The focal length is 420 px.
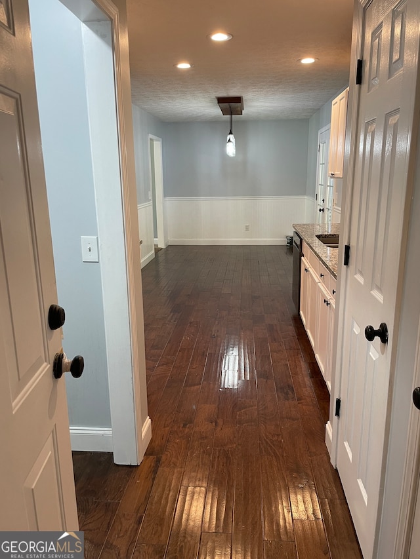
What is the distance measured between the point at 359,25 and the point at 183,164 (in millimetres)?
7157

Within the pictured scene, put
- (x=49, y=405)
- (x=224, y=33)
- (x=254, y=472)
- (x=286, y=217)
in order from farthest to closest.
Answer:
1. (x=286, y=217)
2. (x=224, y=33)
3. (x=254, y=472)
4. (x=49, y=405)

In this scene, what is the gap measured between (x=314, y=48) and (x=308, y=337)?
2.51 metres

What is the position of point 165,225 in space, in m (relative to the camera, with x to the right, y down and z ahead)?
(-0.93, -1.11, 8.80)

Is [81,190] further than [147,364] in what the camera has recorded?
No

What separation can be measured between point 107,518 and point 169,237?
742cm

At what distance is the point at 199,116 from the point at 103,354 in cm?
638

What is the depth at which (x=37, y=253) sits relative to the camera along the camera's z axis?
3.38ft

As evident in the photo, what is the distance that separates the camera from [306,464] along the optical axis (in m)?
2.22

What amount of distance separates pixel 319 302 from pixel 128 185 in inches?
68.0

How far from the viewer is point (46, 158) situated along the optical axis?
2.01 m

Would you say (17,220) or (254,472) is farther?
(254,472)

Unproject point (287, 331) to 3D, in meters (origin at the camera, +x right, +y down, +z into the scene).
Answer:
(0.74, 0.50, 4.10)

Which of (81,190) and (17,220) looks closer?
(17,220)

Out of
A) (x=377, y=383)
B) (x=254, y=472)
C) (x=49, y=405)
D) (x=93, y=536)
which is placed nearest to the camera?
(x=49, y=405)

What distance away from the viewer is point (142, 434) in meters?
2.30

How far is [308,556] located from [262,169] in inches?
302

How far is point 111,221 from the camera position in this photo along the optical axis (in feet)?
6.49

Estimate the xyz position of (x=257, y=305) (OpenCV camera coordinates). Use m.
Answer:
(0.55, 0.30, 4.94)

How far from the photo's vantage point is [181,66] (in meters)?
4.17

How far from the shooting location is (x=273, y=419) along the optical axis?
2.64m

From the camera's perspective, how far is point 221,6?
2.65 m

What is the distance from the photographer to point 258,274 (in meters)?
6.35
